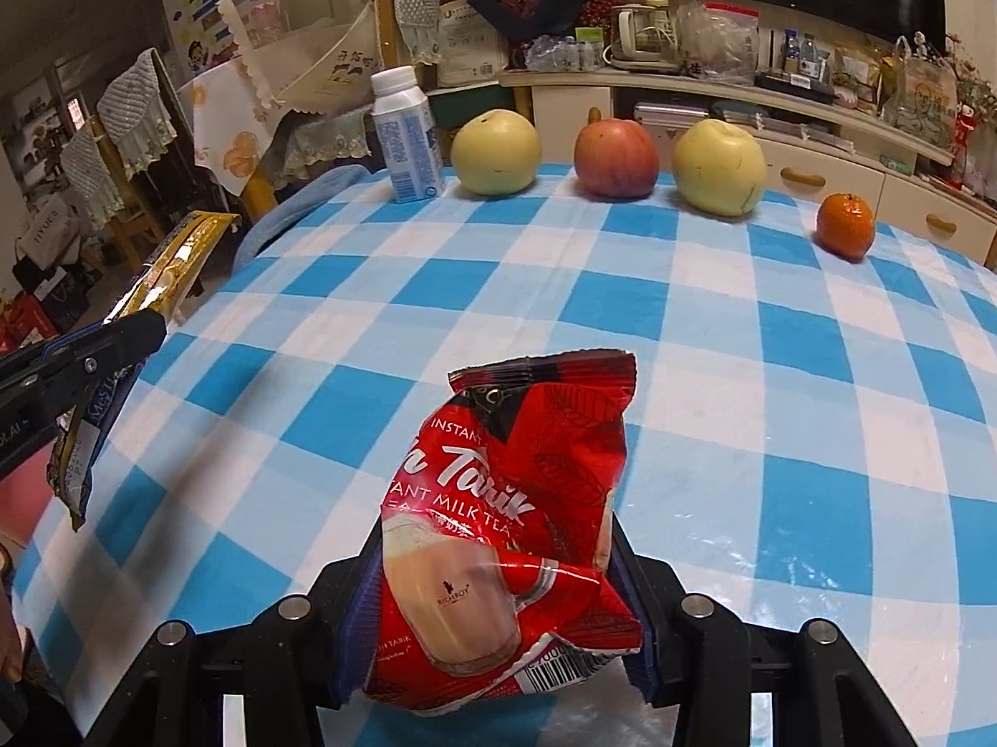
I need the actual distance from the red apple @ (x=616, y=159) to the bottle @ (x=401, y=114), not the on-screen one. I need it in millimeters. Roughly is fine. Just the number. Answer: 190
How wide should I open the fingers to get around the red wrapper (millimeters)? Roughly is fine. Just the number. Answer: 52
The bottle @ (x=401, y=114) — depth (millimeters)? Roughly is fine. Just the number. Answer: 317
If I'm looking through this camera, how far away is the red apple (millimeters)? Roughly is fine. Just the number. Answer: 296
